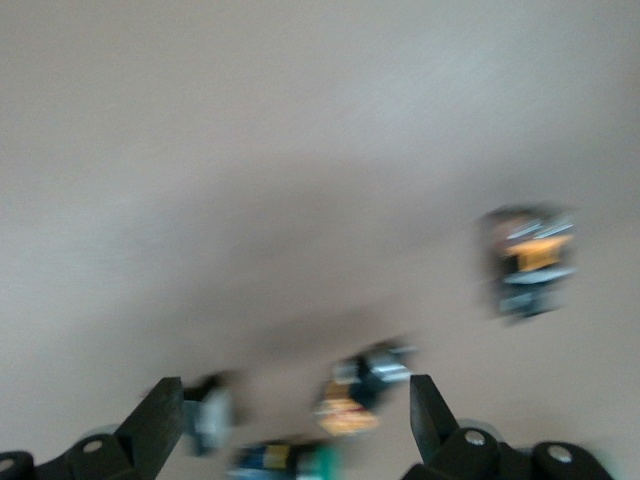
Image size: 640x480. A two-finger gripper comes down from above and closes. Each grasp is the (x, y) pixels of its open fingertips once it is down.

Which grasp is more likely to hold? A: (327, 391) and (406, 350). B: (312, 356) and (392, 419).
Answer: B

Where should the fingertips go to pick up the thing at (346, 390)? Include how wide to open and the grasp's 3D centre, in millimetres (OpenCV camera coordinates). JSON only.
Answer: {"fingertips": [[328, 359], [390, 398]], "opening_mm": 56, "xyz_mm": [28, 103, 290]}

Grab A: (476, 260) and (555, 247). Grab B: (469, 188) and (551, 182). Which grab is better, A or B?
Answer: A

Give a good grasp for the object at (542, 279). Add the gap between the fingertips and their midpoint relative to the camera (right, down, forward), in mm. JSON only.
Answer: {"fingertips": [[516, 194], [518, 320]], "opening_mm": 89, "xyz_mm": [133, 13, 262]}

